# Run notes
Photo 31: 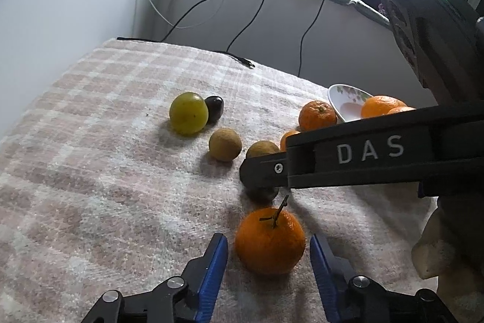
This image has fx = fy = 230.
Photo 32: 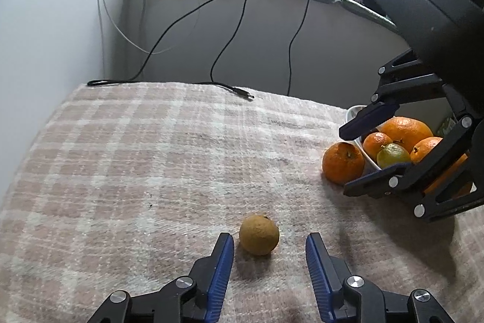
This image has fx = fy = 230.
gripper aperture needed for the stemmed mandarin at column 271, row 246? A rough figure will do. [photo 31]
approximately 38 millimetres

